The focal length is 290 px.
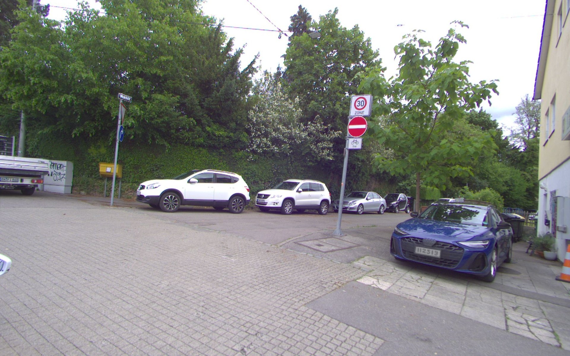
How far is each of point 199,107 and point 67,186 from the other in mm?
6923

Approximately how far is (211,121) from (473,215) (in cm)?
1076

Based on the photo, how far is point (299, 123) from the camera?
55.1 feet

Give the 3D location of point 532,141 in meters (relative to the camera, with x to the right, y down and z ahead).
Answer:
(34.85, -6.12, 41.49)

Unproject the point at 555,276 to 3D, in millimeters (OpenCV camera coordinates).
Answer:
(6205, 2010, 6749)

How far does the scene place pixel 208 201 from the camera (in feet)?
35.9

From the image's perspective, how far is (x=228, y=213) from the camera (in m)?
11.8

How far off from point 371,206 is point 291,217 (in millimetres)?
7781

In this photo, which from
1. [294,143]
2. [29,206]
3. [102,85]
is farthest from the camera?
[294,143]

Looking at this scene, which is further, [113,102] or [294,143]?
[294,143]

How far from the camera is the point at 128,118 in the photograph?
13128mm

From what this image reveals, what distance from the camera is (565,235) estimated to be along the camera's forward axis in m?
7.26

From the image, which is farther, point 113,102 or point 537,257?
point 113,102

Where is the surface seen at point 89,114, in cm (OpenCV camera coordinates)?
(-896, -311, 1333)

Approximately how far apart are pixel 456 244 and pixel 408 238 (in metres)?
0.86

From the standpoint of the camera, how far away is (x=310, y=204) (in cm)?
1423

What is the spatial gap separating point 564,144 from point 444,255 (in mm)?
6680

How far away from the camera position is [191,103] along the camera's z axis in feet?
41.8

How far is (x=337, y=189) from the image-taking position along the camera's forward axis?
63.8 feet

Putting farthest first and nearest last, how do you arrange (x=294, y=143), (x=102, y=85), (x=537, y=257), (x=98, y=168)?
(x=294, y=143) > (x=98, y=168) > (x=102, y=85) > (x=537, y=257)

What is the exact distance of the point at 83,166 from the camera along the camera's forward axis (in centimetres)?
1346

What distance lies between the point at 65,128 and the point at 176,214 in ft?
23.7
